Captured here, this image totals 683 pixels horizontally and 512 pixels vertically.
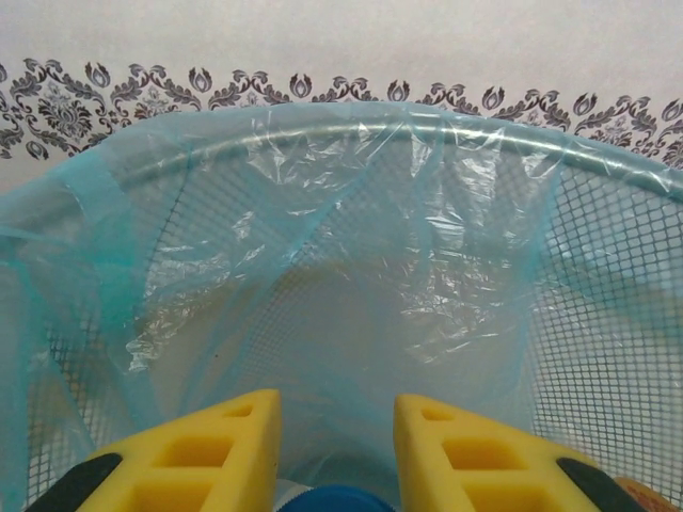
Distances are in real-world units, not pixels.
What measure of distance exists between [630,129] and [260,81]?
0.244 m

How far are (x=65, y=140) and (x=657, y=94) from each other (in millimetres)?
383

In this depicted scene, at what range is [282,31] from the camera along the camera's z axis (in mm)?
231

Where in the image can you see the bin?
(352,128)

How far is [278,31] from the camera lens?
231 millimetres

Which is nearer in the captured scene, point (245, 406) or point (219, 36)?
point (245, 406)

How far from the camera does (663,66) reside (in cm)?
24.7

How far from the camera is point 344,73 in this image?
249 mm

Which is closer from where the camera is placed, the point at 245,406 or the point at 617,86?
the point at 245,406

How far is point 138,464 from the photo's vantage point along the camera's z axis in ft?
0.202

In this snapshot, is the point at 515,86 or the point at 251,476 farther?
the point at 515,86

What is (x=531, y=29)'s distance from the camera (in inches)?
9.07

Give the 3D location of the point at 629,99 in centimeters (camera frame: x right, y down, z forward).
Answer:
(18.6, -10.1, 26.1)

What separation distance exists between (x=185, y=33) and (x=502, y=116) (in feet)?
0.649

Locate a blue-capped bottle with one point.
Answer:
[342, 499]

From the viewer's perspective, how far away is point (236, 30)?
0.230m

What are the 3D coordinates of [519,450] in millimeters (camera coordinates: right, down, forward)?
(29, 30, 66)

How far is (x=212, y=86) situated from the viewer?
25.3 centimetres

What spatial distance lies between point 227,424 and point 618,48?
0.288 metres
